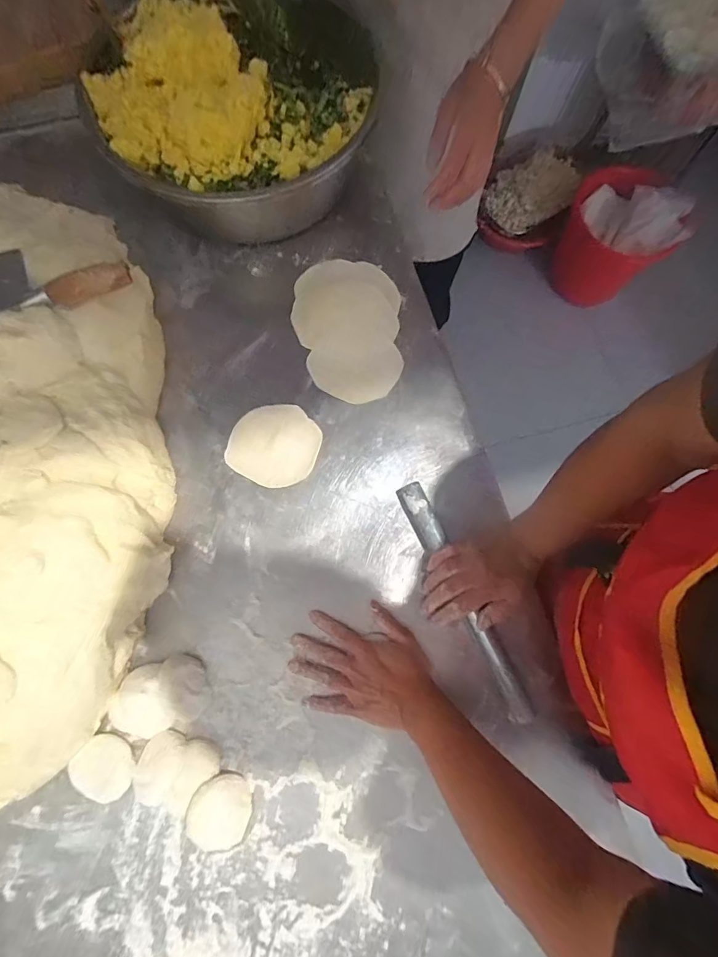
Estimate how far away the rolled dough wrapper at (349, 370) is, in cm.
60.9
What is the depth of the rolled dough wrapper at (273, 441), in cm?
58.0
